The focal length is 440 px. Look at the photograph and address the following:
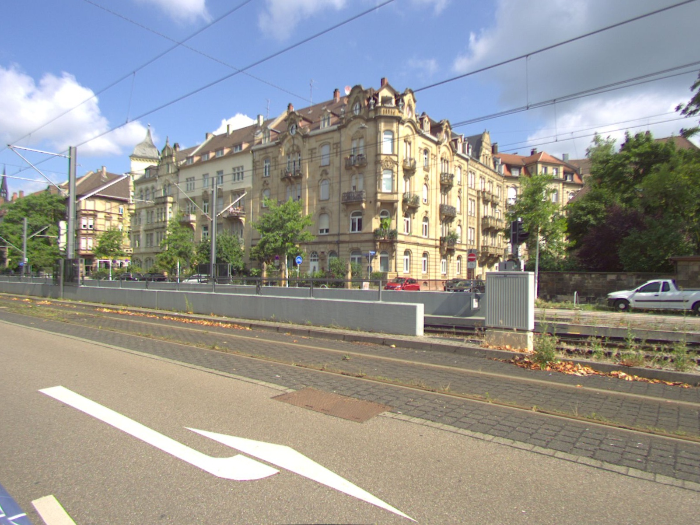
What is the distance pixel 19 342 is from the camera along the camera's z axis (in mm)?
8263

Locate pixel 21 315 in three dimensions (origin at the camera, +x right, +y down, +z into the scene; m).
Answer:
(-10.62, 1.66, 13.58)

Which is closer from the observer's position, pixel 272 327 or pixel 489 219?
pixel 272 327

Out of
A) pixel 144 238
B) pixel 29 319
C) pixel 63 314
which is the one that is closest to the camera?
pixel 29 319

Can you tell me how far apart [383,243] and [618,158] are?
771 inches

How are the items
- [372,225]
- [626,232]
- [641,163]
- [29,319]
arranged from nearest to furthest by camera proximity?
[29,319], [626,232], [641,163], [372,225]

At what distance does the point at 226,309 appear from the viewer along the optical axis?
12.4 m

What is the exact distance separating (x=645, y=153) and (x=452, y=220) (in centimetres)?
2210

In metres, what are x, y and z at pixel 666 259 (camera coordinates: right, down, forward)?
(17.63, -0.19, 25.34)

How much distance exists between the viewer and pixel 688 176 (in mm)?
28681

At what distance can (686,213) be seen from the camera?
26.3 metres

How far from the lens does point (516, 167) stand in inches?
2712

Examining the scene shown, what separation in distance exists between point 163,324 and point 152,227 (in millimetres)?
60394

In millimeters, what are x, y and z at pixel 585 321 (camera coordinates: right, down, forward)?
(7388, 1800, 14143)

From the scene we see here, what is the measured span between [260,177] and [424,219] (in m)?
19.8

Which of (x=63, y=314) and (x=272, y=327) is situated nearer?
(x=272, y=327)

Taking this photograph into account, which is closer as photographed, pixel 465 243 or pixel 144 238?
pixel 465 243

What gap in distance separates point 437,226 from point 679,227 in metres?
25.8

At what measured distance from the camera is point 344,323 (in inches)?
389

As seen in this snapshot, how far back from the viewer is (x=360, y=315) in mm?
9622

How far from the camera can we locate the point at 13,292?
2375cm

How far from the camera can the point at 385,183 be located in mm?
41971

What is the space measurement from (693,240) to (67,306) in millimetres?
31062
